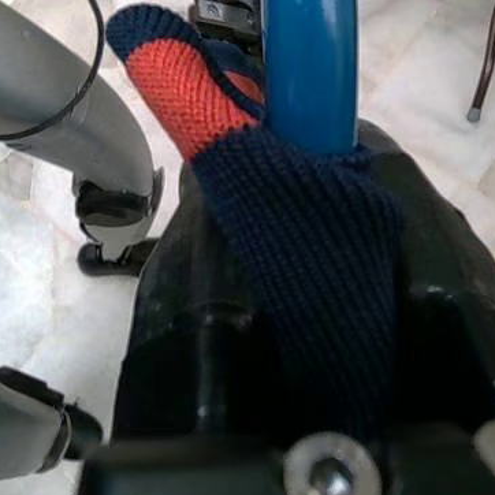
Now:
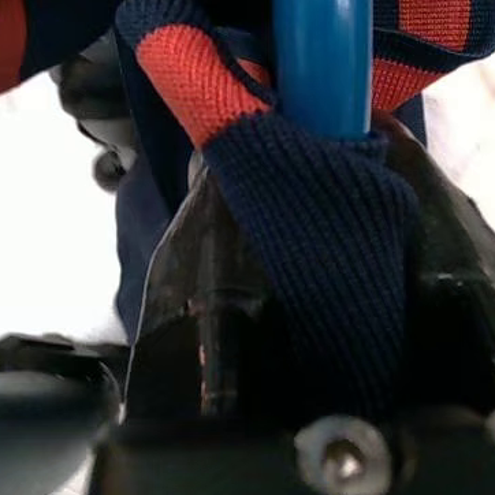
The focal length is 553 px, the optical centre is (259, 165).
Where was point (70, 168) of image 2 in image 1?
[61, 251]
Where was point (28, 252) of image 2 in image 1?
[11, 313]
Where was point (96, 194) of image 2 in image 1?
[77, 275]
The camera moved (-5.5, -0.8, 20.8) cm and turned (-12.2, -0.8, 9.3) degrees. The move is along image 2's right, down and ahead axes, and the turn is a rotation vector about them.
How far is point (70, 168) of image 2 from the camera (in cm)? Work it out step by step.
In image 1: (61, 251)
Lens distortion: small
Without the rotation = (61, 251) rotated by (12.2, 0.8, -9.3) degrees = (79, 162)
Shift in x = 79 - 70 = 9 px, too small to triangulate
Estimated depth ≈ 78.9 cm
